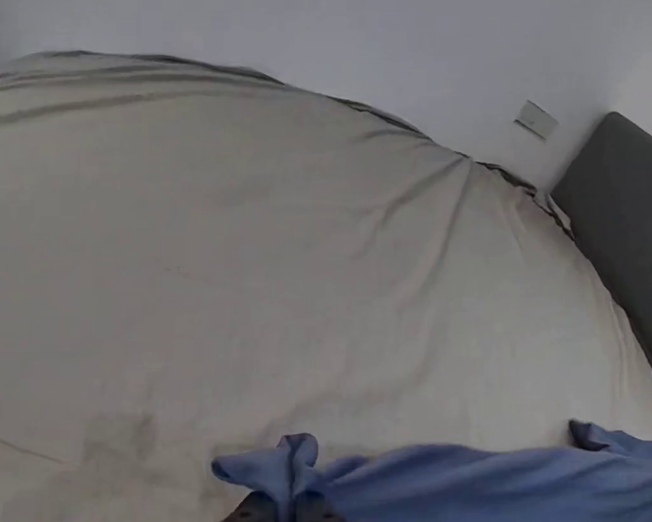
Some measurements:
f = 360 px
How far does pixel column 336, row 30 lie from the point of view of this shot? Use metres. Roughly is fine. The camera is 0.95 m from pixel column 336, row 30.
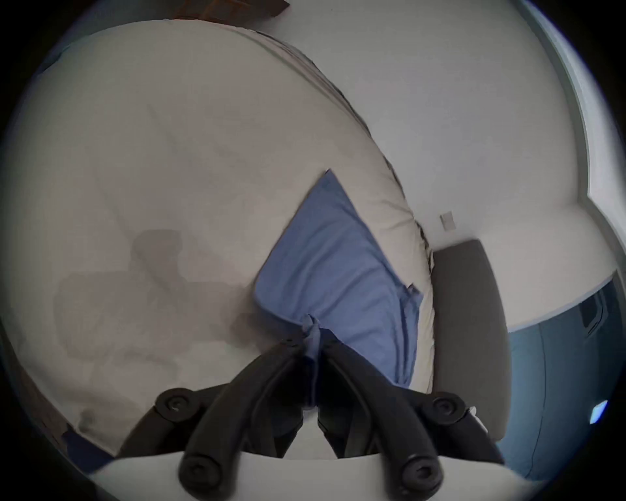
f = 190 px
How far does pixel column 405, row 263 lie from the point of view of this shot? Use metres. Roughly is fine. The camera is 0.73 m from pixel column 405, row 263.
